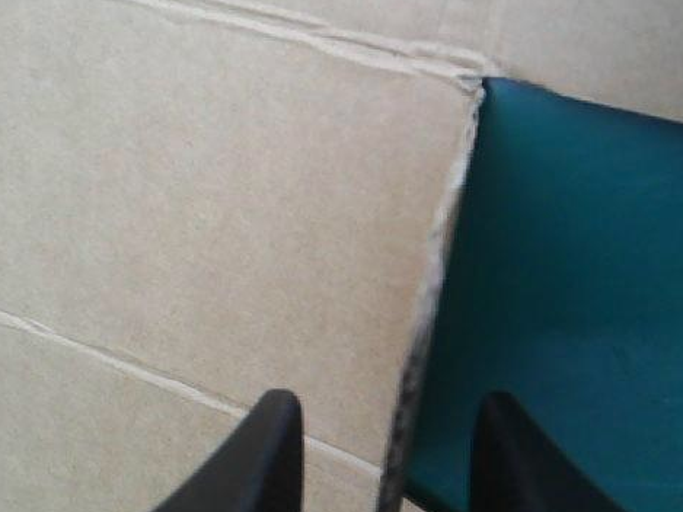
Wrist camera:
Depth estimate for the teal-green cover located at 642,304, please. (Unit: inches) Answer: 5.4 in.
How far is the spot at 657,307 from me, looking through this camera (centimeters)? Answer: 13.7 cm.
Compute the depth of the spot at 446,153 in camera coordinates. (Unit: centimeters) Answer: 14.5 cm.
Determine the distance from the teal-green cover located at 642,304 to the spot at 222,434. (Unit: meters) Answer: 0.116 m.
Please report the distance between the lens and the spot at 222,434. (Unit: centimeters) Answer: 19.8 cm.
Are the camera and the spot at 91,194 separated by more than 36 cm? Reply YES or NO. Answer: NO.
